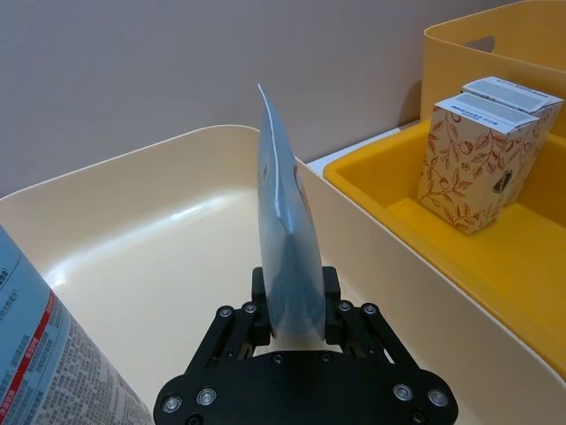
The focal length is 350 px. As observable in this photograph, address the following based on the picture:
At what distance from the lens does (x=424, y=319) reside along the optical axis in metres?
0.201

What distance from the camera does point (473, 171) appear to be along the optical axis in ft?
0.871

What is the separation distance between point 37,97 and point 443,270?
30.7 cm

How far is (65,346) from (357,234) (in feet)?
0.571

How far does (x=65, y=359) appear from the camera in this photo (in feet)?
0.441

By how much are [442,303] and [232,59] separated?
10.34 inches

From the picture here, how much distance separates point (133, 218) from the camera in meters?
0.339

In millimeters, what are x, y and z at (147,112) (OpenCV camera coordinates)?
(-118, -89, 304)

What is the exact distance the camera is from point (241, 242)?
12.95 inches

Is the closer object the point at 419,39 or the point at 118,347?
the point at 118,347

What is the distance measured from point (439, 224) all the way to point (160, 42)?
284 millimetres

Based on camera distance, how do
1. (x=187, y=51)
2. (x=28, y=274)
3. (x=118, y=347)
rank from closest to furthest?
(x=28, y=274), (x=118, y=347), (x=187, y=51)

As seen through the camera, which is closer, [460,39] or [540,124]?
[540,124]

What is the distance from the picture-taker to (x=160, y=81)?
29.5 centimetres

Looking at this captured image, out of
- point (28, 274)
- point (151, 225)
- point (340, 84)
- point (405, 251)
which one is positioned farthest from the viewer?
point (340, 84)

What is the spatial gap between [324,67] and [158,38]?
16.8 centimetres

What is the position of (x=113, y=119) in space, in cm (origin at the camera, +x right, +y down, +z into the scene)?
(-14.3, -8.1, 29.4)

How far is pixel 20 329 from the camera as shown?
12.0 centimetres

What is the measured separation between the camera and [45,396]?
0.121 metres

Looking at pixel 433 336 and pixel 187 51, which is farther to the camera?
pixel 187 51

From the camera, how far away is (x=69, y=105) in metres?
0.273

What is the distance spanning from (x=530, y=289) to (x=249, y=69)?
297 mm

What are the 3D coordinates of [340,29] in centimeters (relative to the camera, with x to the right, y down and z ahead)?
(5.8, -18.6, 34.8)
